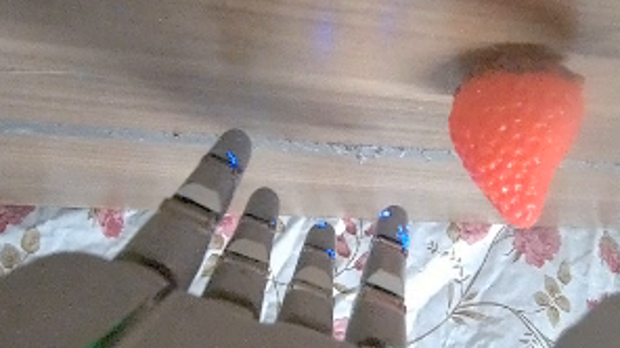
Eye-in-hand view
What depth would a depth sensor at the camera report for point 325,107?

~8 in.

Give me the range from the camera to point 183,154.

~11 in.

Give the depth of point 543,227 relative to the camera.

~21 in.

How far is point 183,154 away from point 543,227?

~18 in.

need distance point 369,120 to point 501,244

~15 in.

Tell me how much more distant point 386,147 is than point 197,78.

~3 in.

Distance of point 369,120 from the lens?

~8 in.

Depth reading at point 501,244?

~21 in.

